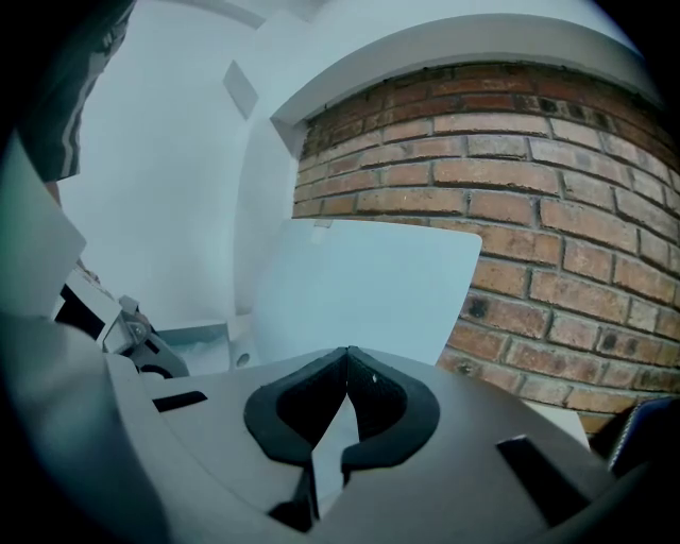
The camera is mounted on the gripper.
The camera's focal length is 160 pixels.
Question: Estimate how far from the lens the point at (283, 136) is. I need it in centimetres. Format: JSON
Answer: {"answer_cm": 47.6}

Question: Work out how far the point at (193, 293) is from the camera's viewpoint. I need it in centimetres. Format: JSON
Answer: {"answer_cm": 40.7}

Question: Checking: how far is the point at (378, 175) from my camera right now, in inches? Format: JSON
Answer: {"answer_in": 13.1}

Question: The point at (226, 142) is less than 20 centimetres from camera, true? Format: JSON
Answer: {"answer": false}

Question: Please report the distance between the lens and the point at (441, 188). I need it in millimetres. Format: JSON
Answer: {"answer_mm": 249}

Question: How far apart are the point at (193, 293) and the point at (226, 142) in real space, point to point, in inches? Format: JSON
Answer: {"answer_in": 19.6}

